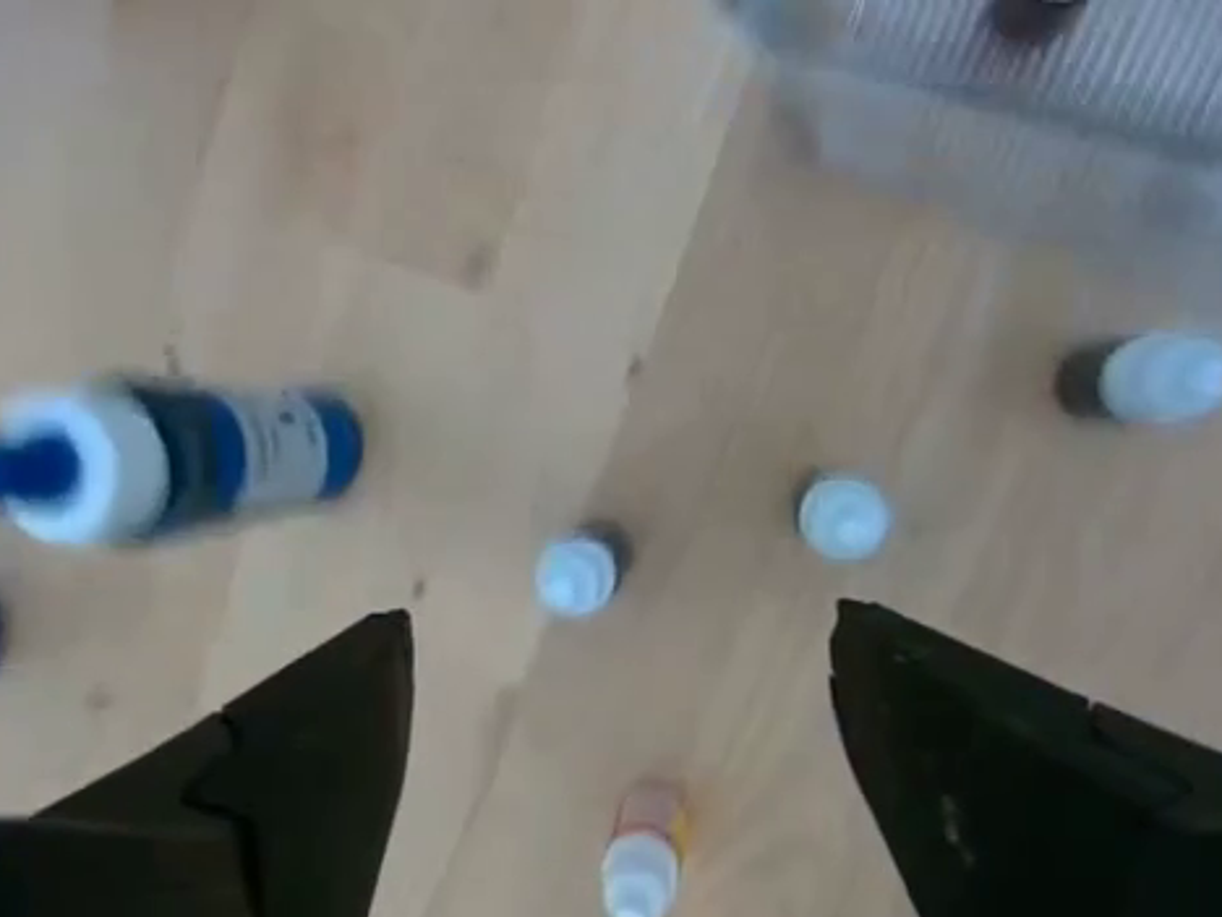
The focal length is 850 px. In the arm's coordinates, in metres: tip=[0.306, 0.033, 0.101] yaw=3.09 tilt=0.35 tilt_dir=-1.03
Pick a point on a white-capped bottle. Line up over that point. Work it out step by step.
White-capped bottle: at (578, 573)
Going straight down, the gripper lands at: (664, 525)
Error right in the picture ~ -0.019 m
Error up in the picture ~ -0.009 m
Picture right, in the arm's axes = (cos(yaw), sin(yaw)) = (cos(3.09), sin(3.09)) = (-0.999, 0.052)
Picture up, in the arm's axes = (-sin(yaw), cos(yaw)) = (-0.052, -0.999)
Move = error right * picture right + error up * picture up = -0.019 * (-0.999, 0.052) + (-0.009) * (-0.052, -0.999) = (0.019, 0.008) m
Goal = tip + move = (0.306, 0.033) + (0.019, 0.008) = (0.325, 0.041) m
Length of the move = sqrt(0.019**2 + 0.008**2) = 0.021 m
Lined up before moving (within 0.02 m)? 0.021 >= 0.02, so no
